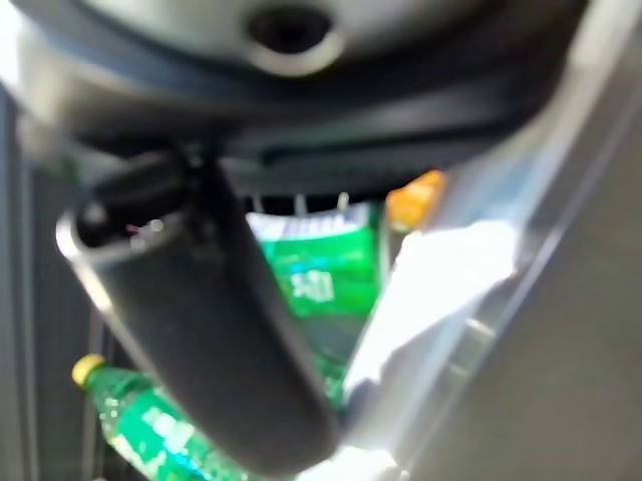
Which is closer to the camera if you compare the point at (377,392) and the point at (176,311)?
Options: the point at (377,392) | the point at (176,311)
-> the point at (176,311)
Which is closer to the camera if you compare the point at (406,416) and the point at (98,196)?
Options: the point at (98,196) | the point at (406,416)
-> the point at (98,196)
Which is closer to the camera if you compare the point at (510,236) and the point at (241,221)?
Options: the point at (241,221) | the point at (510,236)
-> the point at (241,221)
